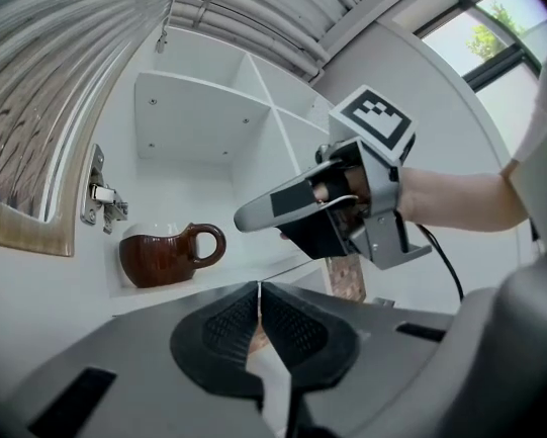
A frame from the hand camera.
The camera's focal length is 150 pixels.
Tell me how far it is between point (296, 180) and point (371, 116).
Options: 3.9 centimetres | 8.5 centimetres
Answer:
8.5 centimetres
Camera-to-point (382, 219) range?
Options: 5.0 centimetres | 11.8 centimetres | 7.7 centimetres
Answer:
11.8 centimetres
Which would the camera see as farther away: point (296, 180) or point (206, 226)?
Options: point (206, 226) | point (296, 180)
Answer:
point (206, 226)
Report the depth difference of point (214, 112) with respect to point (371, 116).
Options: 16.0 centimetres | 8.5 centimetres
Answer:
16.0 centimetres
